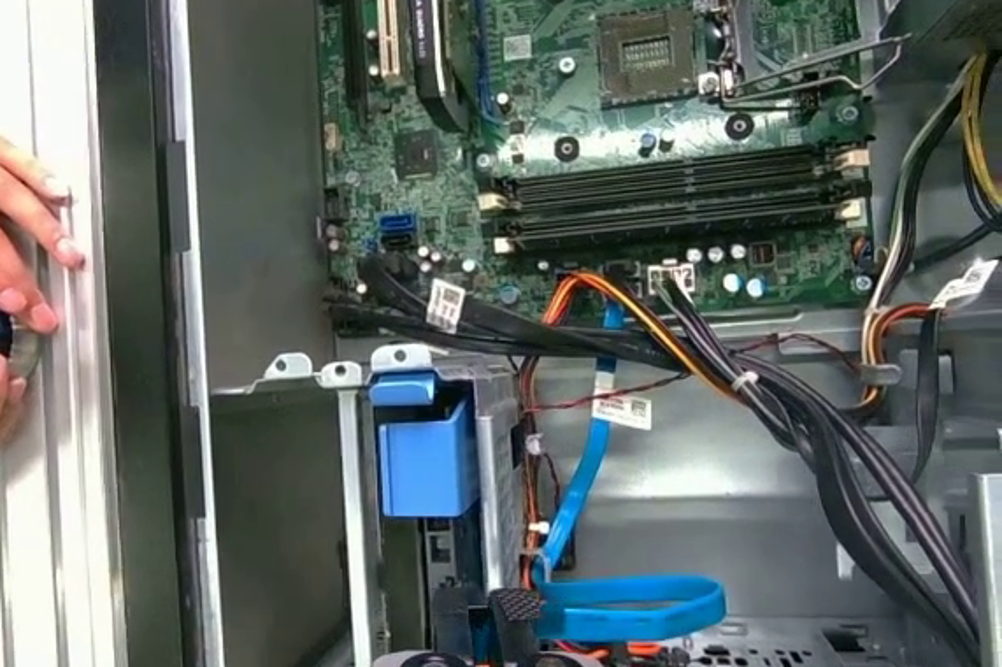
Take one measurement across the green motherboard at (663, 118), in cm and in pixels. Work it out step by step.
Actual size ≈ 24.9 cm
Edges: (323, 118), (871, 118)
Apparent size = 871 − 323 = 548 px
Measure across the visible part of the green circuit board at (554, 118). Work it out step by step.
Actual size ≈ 24.9 cm
Edges: (323, 118), (871, 118)
Apparent size = 871 − 323 = 548 px
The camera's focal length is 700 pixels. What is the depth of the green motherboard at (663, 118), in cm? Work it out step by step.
Depth = focal length × actual size / apparent size = 700 × 24.9 / 548 = 31.8 cm
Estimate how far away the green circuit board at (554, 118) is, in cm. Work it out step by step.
Depth = focal length × actual size / apparent size = 700 × 24.9 / 548 = 31.8 cm
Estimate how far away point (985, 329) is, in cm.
20.6
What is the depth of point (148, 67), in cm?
19.6
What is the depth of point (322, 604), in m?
0.31
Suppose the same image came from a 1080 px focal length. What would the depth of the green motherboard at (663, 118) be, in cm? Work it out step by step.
Depth = focal length × actual size / apparent size = 1080 × 24.9 / 548 = 49.1 cm
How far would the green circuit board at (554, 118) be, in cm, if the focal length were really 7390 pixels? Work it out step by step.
Depth = focal length × actual size / apparent size = 7390 × 24.9 / 548 = 335.8 cm
